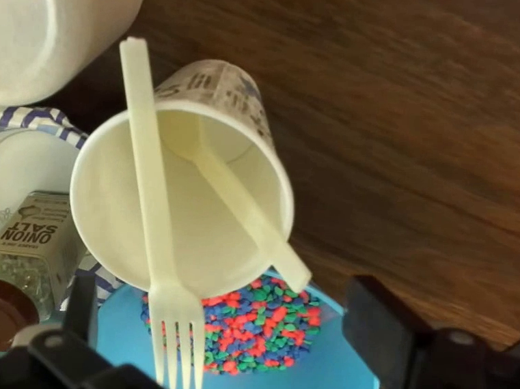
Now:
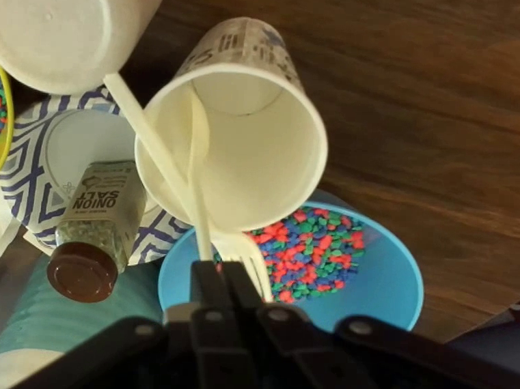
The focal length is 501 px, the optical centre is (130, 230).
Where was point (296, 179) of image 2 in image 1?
[257, 242]
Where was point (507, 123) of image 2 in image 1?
[483, 212]
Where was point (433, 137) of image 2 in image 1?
[405, 216]
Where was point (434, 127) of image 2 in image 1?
[408, 206]
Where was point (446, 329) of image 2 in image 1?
out of view
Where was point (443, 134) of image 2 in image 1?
[416, 215]
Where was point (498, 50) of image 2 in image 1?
[483, 133]
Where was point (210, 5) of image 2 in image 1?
[184, 37]
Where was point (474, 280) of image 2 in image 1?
hidden
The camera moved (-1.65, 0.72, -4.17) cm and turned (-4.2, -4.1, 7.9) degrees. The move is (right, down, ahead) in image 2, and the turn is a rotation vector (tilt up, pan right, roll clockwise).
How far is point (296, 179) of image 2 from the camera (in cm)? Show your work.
In image 1: (257, 242)
Lens distortion: small
With the camera's turn undone = (257, 242) rotated by (4.2, 4.1, -7.9) degrees = (294, 185)
Parallax in y = 185 - 179 = 6 px, too small to triangulate
Estimated depth: about 23.9 cm
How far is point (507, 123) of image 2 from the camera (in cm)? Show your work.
In image 1: (483, 212)
Lens distortion: small
With the camera's turn undone = (483, 212) rotated by (4.2, 4.1, -7.9) degrees = (534, 119)
Parallax in x = 534 - 507 = 27 px
Pixels from centre = 534 - 130 = 404 px
Depth = (focal length * move right - pixels from centre * move ahead) / parallax = (501 * (-1.65) - 404 * (-4.17)) / 27 = (-826.65 - (-1684.68)) / 27 = 858.03 / 27 = 31.8 cm
